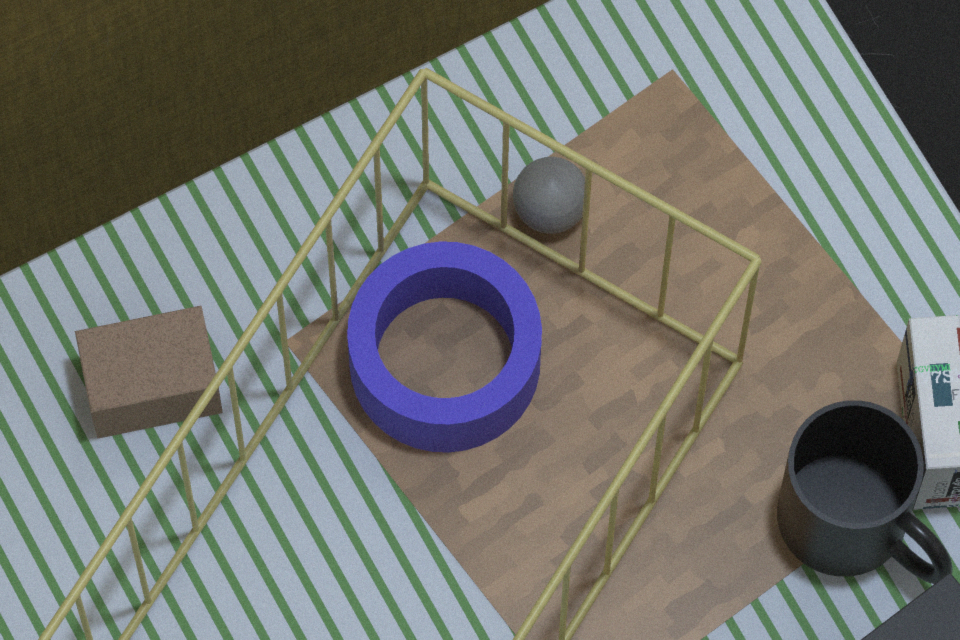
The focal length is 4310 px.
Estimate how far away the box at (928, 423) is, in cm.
243.7
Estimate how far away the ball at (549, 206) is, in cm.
238.2
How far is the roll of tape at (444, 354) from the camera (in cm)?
235.1
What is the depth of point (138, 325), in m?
2.346
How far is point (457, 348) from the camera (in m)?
2.389
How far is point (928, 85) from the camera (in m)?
3.396
